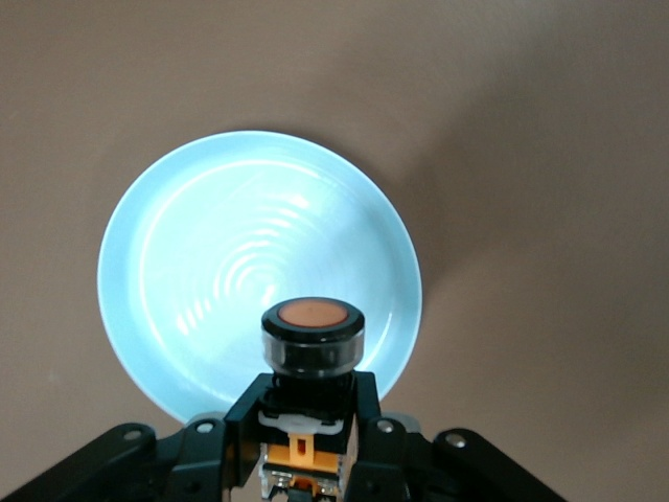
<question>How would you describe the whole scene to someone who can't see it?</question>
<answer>A shiny, light blue round dish lies on a plain brown surface, with faint circular ripples of light reflected in it. At the bottom, black gripper parts with screws and an orange piece reach into view, topped by a black and silver cylinder with an orange-brown disc on its end. A soft shadow falls across the surface to the right of the dish.</answer>
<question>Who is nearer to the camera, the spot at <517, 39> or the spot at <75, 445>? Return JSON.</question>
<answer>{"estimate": "spot at <517, 39>"}</answer>
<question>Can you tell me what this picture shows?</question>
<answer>A round, pale blue dish sits on a plain brownish surface, with part of a black robotic gripper at the bottom of the view.</answer>
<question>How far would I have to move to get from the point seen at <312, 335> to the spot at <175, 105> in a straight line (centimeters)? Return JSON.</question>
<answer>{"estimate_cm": 17.6}</answer>
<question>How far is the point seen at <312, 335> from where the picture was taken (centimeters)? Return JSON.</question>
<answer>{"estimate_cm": 11.8}</answer>
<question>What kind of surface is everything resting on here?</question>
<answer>It's a plain, smooth-looking brownish surface.</answer>
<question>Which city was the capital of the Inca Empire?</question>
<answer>Cusco, in what is now Peru, was the Inca capital.</answer>
